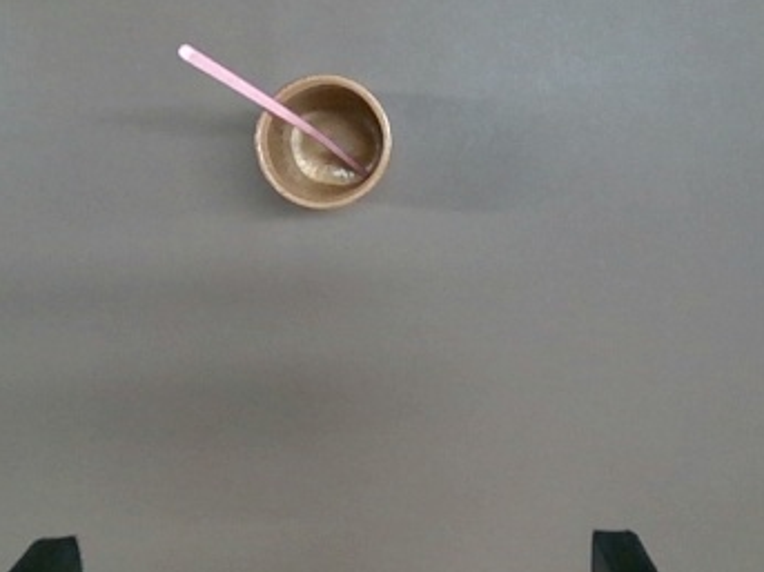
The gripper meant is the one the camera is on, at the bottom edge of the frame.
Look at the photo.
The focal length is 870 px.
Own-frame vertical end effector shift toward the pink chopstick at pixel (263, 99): Up.
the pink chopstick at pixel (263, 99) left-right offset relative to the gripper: Left: 61 mm.
